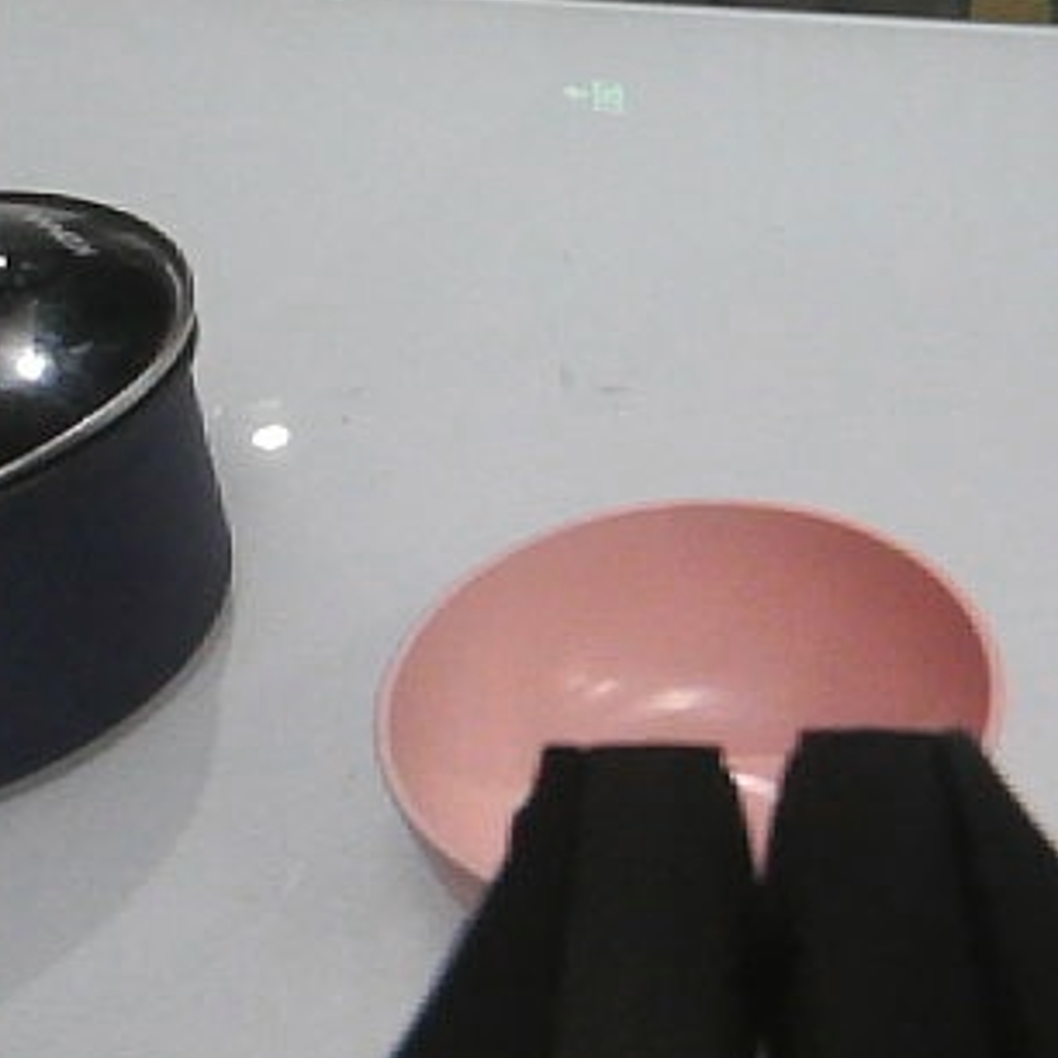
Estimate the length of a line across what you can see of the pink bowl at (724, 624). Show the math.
Real span: about 13.6 cm
Edge pixels: (378, 728), (986, 633)
Apparent span = sqrt((986 - 378)^2 + (728 - 633)^2) = 615 px
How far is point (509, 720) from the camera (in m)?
0.40
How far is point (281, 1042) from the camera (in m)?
0.36
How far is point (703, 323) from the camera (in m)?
0.63
